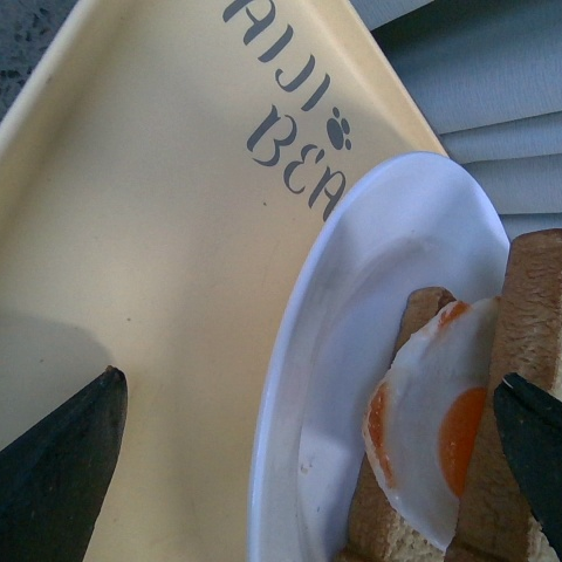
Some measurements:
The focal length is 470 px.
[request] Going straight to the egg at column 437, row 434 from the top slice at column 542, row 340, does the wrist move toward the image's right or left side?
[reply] Left
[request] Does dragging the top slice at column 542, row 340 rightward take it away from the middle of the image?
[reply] Yes
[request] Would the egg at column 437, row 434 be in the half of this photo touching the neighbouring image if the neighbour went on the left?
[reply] No
